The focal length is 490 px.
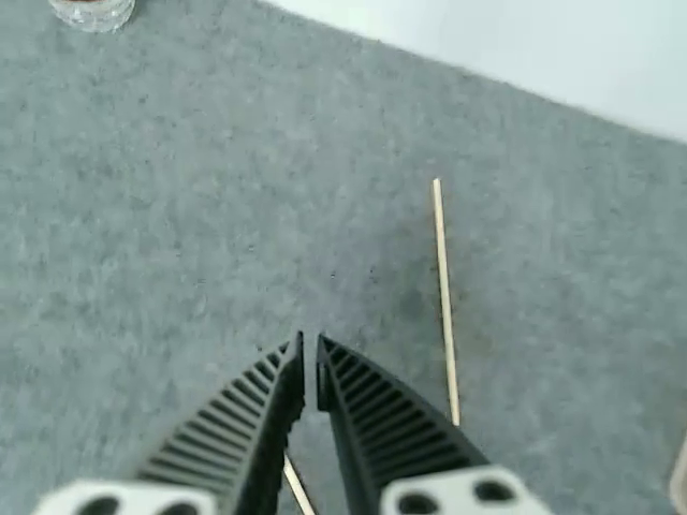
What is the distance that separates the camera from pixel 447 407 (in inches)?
11.89

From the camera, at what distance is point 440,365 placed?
305 mm

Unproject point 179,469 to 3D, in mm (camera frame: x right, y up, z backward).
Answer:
(-26, -37, -83)

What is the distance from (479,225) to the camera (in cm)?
32.3

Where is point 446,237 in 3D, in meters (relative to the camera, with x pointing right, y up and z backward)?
(0.076, 0.009, -0.323)

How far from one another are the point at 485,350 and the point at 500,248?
6.7cm

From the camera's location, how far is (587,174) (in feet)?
1.074

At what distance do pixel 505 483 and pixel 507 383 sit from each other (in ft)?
0.793

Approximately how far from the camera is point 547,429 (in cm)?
29.1

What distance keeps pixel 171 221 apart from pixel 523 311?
0.790ft

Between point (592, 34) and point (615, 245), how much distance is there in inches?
6.25

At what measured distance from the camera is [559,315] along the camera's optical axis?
30.6 centimetres

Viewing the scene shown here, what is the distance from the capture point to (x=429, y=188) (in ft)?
1.089

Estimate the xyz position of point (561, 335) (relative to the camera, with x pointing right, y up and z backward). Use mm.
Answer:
(142, -52, -303)

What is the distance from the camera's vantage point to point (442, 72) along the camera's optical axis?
0.355 meters

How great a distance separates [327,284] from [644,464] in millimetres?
215

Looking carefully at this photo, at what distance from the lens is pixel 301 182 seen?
13.48 inches

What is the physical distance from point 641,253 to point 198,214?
0.293 m
